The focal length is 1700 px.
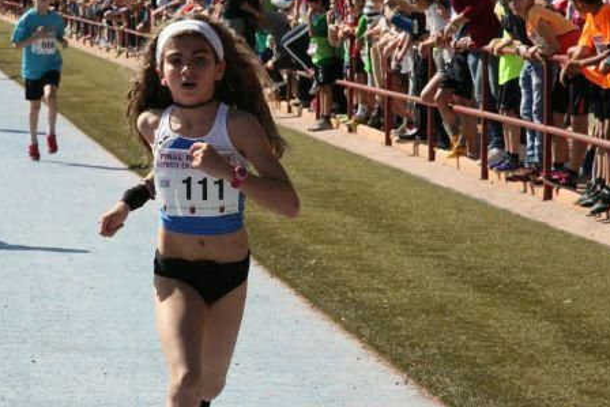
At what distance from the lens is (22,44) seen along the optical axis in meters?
18.1

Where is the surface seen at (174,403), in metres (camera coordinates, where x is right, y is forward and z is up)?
(-0.44, 5.74, -0.68)

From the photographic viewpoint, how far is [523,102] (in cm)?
1559

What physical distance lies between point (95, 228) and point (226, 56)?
25.6ft

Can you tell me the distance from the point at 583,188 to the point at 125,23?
88.5 ft

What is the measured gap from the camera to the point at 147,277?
11.7m

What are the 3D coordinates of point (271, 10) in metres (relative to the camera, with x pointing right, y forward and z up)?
(-0.49, 24.79, 2.82)

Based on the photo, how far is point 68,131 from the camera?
22034 mm

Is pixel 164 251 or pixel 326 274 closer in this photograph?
pixel 164 251

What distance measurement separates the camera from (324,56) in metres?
22.5

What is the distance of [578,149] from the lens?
15.1m

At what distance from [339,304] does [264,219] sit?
12.6 feet

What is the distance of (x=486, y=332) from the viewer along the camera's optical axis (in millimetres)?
9651

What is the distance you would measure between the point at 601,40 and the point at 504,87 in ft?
7.88

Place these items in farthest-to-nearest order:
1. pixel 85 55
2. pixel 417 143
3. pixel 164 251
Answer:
1. pixel 85 55
2. pixel 417 143
3. pixel 164 251

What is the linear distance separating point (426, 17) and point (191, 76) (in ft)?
40.8

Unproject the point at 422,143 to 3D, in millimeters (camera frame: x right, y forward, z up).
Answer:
(1328, 19265, 677)

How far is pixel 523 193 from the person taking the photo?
51.8 feet

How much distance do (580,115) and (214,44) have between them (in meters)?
8.75

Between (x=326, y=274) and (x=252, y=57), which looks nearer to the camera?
(x=252, y=57)

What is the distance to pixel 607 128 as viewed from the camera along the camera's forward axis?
45.6 feet

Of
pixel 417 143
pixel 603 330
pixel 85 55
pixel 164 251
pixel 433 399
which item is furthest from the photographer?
pixel 85 55

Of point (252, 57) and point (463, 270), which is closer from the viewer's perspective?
point (252, 57)
